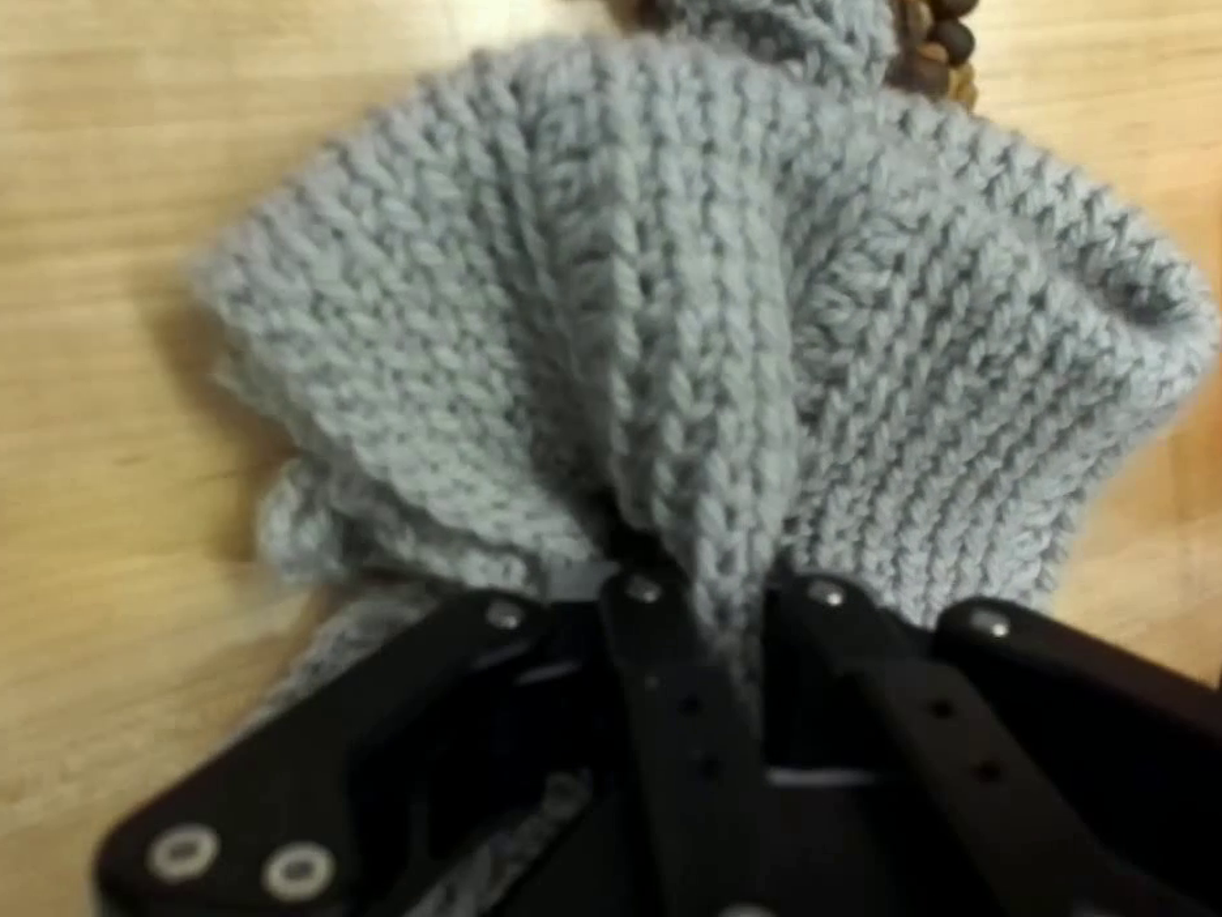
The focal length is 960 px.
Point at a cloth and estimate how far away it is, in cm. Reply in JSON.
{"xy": [482, 289], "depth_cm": 13.2}
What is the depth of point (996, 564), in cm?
15.3
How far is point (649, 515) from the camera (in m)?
0.132
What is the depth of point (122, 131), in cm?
12.9
